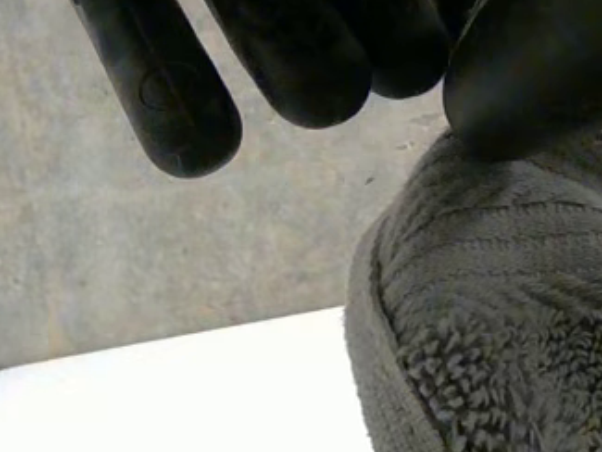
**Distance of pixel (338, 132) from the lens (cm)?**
About 58.2 centimetres from the camera.

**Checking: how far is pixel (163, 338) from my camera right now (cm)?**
That's 61.8 centimetres.

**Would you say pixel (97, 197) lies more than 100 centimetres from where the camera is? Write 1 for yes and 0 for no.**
0

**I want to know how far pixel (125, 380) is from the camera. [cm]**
Close to 55.7 centimetres.

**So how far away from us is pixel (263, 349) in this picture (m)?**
Around 0.560 metres.

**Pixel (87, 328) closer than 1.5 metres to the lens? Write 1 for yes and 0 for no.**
1

